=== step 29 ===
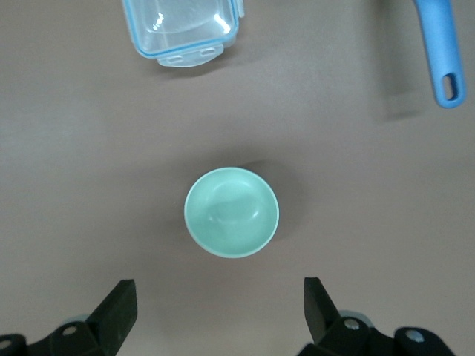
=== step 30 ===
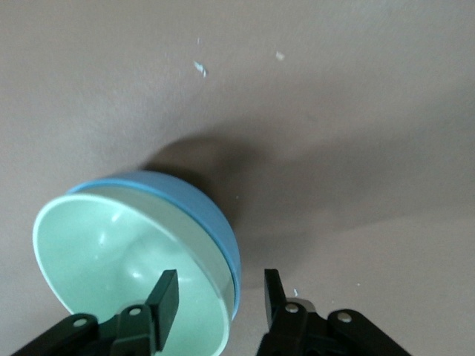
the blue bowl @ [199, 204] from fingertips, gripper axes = 1 cm to the left, 4 cm up, 1 cm forward
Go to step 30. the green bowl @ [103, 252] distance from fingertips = 11 cm
